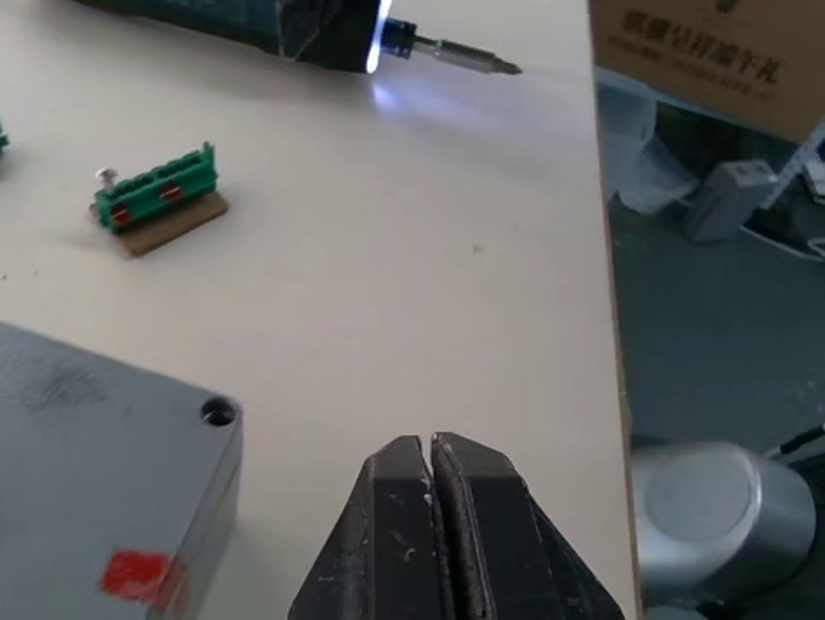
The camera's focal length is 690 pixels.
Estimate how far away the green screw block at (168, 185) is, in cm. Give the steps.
Physical size ≈ 4.6 cm
Opposite edges: (97, 218), (213, 165)
Apparent size = √((213 - 97)² + (218 - 165)²) = 128 px
Depth = focal length × physical size / apparent size = 690 × 4.6 / 128 = 24.8 cm
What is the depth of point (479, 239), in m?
0.277
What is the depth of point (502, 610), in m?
0.062
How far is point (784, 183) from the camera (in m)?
1.493
